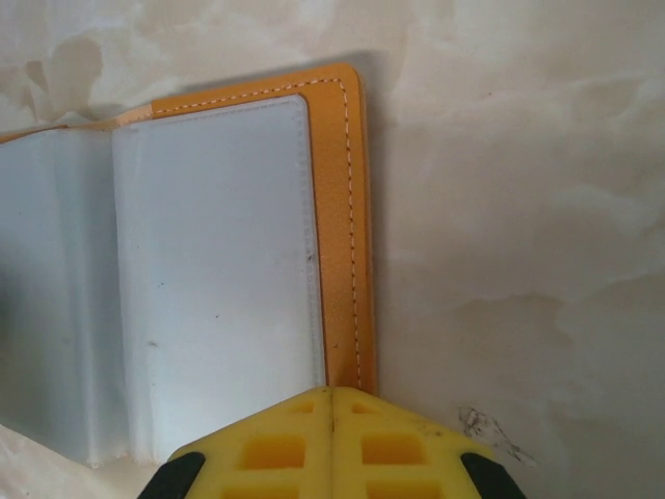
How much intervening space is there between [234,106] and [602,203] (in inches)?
3.14

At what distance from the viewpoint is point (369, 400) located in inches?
3.23

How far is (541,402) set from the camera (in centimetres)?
7.9

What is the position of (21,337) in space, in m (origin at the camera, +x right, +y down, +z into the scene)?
(-0.098, 0.026, 0.127)

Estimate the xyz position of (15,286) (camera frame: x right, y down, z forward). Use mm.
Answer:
(-99, 10, 126)

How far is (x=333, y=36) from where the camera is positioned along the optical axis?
93mm

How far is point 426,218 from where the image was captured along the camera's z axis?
0.086 meters

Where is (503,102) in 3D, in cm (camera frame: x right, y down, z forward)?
(3.3, -2.9, 7.9)

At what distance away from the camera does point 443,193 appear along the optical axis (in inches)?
3.32

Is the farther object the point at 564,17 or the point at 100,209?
the point at 100,209

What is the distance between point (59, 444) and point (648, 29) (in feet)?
0.577

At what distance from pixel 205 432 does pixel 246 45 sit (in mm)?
101

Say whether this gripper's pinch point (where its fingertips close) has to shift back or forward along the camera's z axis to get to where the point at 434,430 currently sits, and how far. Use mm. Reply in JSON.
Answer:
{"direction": "back", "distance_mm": 23}

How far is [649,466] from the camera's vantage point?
0.072 m

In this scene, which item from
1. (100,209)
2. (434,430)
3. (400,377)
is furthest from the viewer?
(100,209)

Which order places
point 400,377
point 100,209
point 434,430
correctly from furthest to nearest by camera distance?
point 100,209 → point 400,377 → point 434,430

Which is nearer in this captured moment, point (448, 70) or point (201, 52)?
point (448, 70)

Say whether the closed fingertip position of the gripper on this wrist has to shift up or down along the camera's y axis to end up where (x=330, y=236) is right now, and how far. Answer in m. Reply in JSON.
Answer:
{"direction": "up", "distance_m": 0.039}

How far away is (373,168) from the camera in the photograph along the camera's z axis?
0.091 meters

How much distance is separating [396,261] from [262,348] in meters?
0.038

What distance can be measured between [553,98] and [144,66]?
108 mm

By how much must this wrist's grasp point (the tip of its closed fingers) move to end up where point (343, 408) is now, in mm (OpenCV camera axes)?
(1, -5, -14)

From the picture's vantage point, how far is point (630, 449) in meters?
0.073

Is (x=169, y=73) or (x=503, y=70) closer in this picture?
(x=503, y=70)

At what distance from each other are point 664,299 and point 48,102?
0.586ft

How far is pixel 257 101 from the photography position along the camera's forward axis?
0.094 meters

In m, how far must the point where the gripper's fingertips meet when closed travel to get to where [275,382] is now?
0.016
